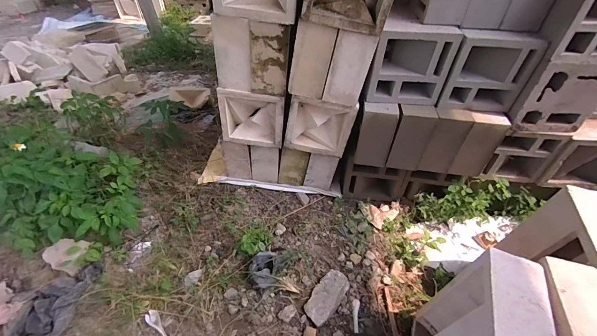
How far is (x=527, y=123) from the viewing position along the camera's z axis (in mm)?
796

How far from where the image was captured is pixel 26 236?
847mm

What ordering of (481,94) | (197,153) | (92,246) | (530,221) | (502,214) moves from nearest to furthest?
(530,221) → (481,94) → (92,246) → (502,214) → (197,153)

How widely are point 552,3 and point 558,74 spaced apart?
17.3cm

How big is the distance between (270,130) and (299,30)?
1.124 feet

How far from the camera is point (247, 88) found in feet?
2.688

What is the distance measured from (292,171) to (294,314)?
47.3 cm

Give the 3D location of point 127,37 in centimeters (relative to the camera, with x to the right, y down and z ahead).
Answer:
(-126.2, -96.3, 211.2)

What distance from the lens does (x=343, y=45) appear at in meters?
0.703

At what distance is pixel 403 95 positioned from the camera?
801 millimetres

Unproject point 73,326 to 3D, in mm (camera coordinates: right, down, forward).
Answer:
(-613, 432, 779)

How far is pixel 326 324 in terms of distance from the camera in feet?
2.636

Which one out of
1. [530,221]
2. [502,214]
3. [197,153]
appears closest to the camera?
[530,221]

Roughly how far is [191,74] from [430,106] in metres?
1.410

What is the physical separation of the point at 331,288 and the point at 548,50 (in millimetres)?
810

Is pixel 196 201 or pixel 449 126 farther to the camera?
pixel 196 201

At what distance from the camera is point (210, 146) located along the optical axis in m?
1.227

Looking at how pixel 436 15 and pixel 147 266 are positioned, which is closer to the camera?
pixel 436 15

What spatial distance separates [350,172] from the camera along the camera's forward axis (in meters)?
1.011

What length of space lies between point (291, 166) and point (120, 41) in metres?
1.885

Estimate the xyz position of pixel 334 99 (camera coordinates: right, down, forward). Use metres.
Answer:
(0.102, -0.194, 0.811)

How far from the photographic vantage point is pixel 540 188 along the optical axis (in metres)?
0.944
